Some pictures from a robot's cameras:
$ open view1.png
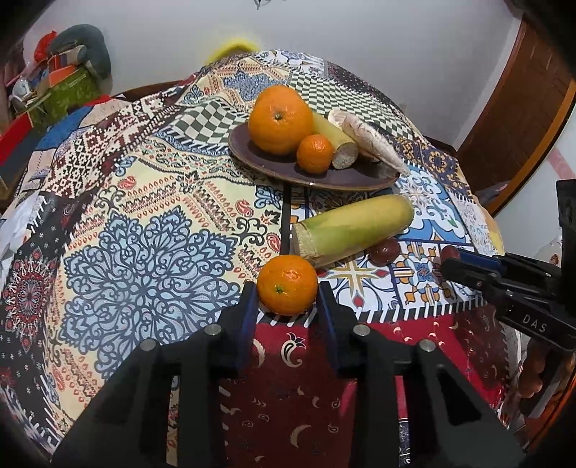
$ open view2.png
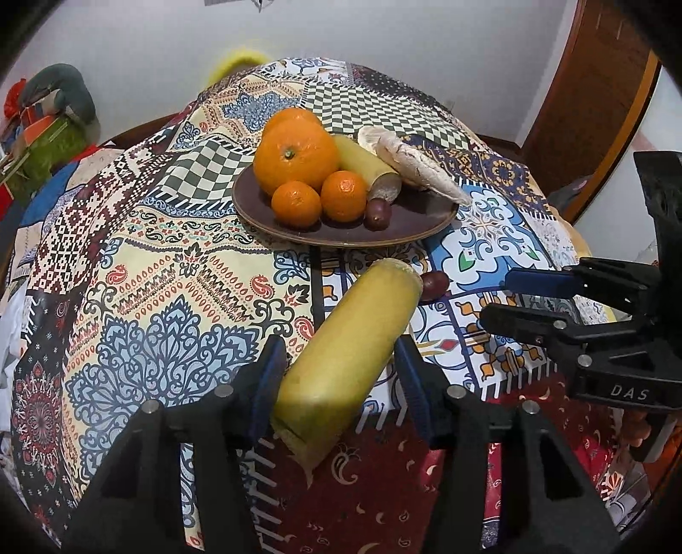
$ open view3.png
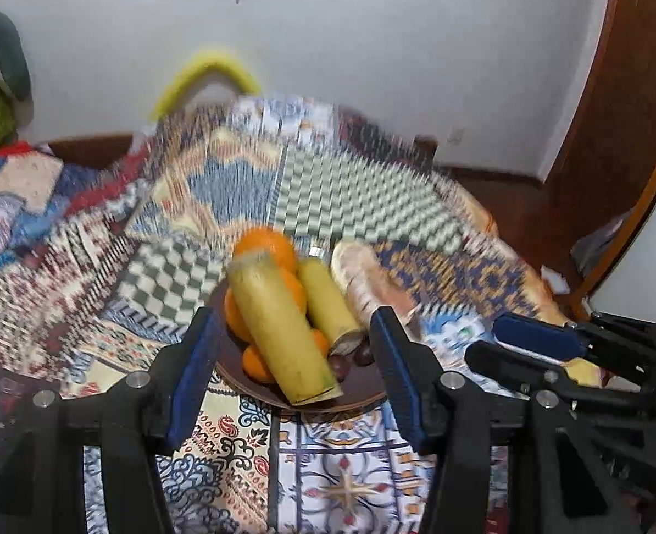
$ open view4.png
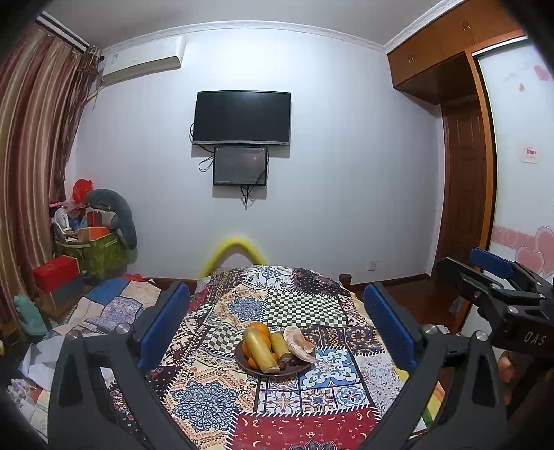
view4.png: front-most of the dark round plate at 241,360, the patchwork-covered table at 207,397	the patchwork-covered table
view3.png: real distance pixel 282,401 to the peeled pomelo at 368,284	5 inches
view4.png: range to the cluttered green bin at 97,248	44 inches
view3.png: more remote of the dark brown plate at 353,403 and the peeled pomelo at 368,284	the peeled pomelo
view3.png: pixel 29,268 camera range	10 inches
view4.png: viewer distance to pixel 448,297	62 inches
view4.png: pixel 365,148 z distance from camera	66 inches
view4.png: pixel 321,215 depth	68 inches
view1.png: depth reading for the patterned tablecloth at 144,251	5 inches
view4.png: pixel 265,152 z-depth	59 inches
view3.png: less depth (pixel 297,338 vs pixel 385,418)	pixel 297,338
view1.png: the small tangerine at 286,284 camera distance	4 inches
